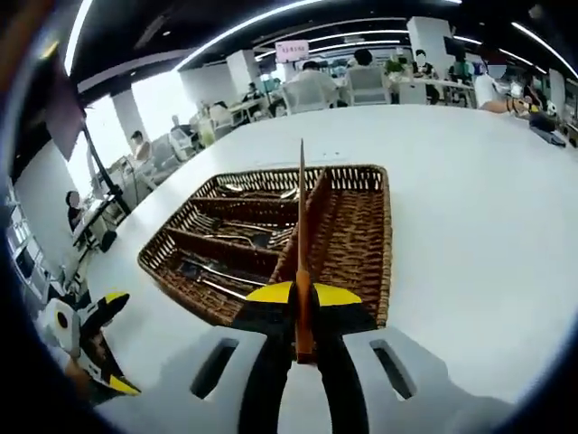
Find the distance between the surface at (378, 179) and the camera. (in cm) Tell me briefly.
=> The surface at (378, 179) lies at roughly 27.6 cm from the camera.
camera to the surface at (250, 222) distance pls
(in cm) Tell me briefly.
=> The distance from the camera to the surface at (250, 222) is 30.1 cm.
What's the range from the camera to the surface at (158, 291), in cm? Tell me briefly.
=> Measured from the camera, the surface at (158, 291) is 22.6 cm away.
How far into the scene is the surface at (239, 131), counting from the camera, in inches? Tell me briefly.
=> The distance from the camera to the surface at (239, 131) is 40.1 in.
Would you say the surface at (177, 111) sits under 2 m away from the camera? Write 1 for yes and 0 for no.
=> 0
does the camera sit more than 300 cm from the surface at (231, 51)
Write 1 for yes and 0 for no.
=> 1
